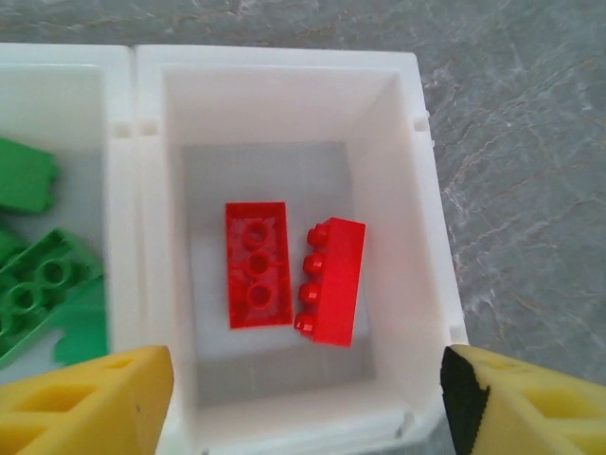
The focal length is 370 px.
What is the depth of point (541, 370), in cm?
7.5
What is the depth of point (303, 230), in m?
0.220
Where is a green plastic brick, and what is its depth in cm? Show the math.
Location: (28, 170)
Edges: (29, 147), (29, 212)
Span in pixels = 212 − 147 = 65 px
True span ≈ 3.2 cm
Depth = focal length × true span / span in pixels = 370 × 3.2 / 65 = 18.2 cm
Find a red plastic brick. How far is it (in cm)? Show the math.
Location: (259, 289)
Edges: (255, 201), (261, 325)
Span in pixels = √((261 − 255)² + (325 − 201)²) = 124 px
True span ≈ 6.3 cm
Depth = focal length × true span / span in pixels = 370 × 6.3 / 124 = 18.8 cm
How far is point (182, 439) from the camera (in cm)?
13.1
